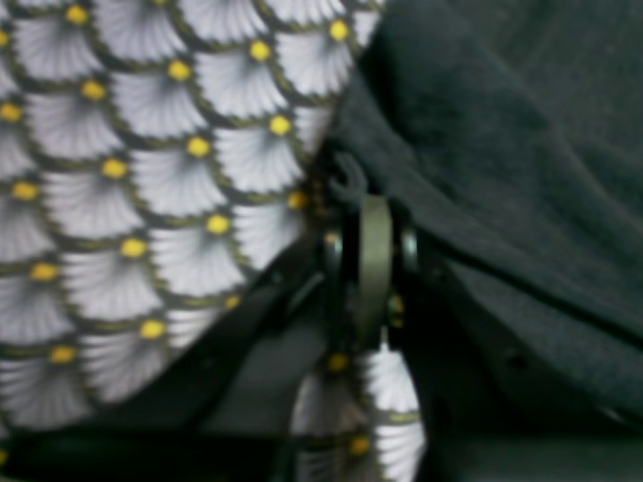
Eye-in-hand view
1. What's the z-distance of the point at (640, 385) from the camera?
A) 21.0 cm
B) 4.7 cm
C) 9.9 cm
C
2. If you stretched a string from the point at (475, 62) straight to the point at (180, 194), how long would it be?
A) 10.6 cm
B) 6.3 cm
C) 30.6 cm
D) 18.0 cm
A
3. So how far away from us is the point at (358, 86) in this picture?
A) 20.4 cm
B) 12.5 cm
B
4. Quick one: depth of the point at (277, 203)?
A) 12.4 cm
B) 20.4 cm
A
5. Roughly how far is the point at (640, 385) from the point at (410, 78) in the actual scene?
A) 5.7 cm
B) 17.1 cm
C) 8.2 cm
D) 11.9 cm
D
6. Depth reading at the point at (410, 78)?
A) 39.2 cm
B) 21.3 cm
C) 72.2 cm
D) 11.5 cm
D
